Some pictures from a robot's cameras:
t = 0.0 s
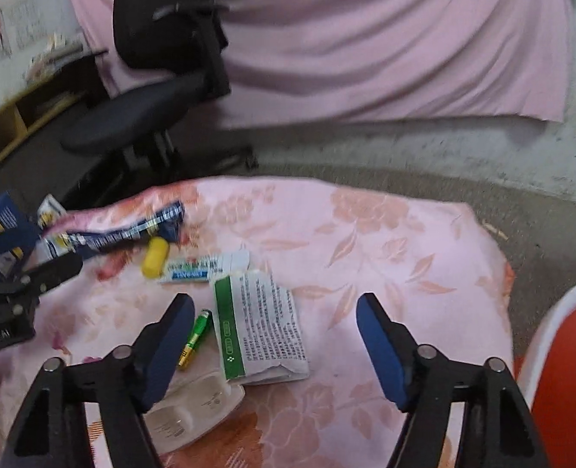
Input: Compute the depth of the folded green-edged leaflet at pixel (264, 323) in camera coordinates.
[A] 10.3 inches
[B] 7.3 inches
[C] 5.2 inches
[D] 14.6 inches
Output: C
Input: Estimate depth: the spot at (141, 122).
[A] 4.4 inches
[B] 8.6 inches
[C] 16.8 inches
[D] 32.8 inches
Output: C
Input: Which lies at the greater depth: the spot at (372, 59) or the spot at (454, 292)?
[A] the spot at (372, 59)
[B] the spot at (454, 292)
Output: A
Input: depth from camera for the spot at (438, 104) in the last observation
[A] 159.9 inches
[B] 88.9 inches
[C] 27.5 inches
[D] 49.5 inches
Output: C
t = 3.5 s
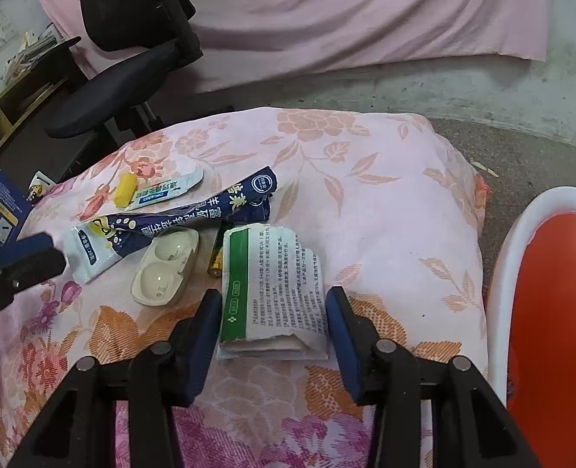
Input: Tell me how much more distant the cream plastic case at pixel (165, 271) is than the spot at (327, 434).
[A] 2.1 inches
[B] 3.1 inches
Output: A
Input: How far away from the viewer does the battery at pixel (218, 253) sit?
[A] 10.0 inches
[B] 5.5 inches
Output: B
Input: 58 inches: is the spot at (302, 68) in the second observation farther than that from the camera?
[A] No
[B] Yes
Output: A
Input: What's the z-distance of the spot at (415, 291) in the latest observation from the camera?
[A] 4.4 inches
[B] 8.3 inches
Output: A
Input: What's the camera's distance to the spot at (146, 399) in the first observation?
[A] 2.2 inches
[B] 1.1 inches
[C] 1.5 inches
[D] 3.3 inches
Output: A
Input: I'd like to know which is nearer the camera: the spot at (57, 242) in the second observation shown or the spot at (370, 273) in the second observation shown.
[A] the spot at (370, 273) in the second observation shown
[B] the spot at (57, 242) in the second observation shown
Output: A
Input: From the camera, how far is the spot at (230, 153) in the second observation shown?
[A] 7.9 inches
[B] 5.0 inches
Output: A
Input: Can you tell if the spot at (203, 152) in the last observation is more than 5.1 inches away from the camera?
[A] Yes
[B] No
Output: A
